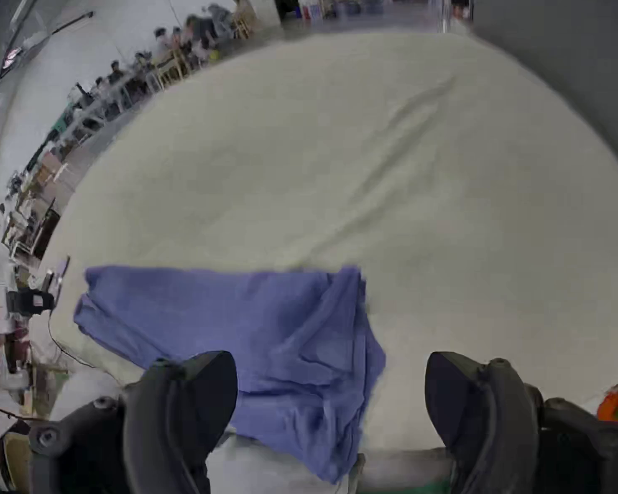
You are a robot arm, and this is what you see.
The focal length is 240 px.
1. does the point at (461, 77) sit closer to the lens than the point at (342, 208) does
True or false?
false
2. What depth does the camera see the point at (478, 103) at?
38.0 cm
3. Find which of the point at (412, 148) and the point at (504, 221) lies farther from the camera.
the point at (412, 148)
4. How far back from the lens is the point at (362, 65)?
57.2 cm
5. Distance of the point at (271, 256) from the lens?
30.6 cm
